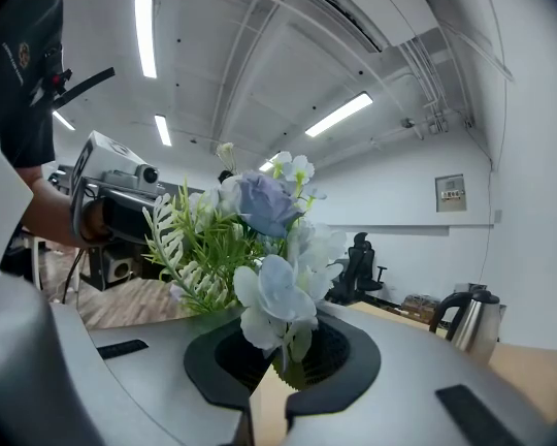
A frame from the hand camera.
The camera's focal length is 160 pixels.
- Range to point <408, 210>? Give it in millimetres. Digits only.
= 2054
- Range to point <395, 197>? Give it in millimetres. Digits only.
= 2277
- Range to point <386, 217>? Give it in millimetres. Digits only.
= 2406
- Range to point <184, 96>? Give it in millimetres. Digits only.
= 2517
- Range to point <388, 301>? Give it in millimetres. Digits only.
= 2146
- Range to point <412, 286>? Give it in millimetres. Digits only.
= 1857
